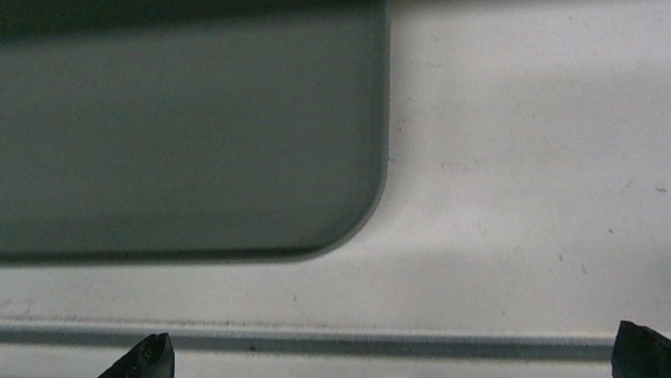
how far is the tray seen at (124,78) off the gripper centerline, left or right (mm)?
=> Left by 102 millimeters.
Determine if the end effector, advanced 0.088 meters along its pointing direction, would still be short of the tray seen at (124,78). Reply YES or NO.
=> YES.
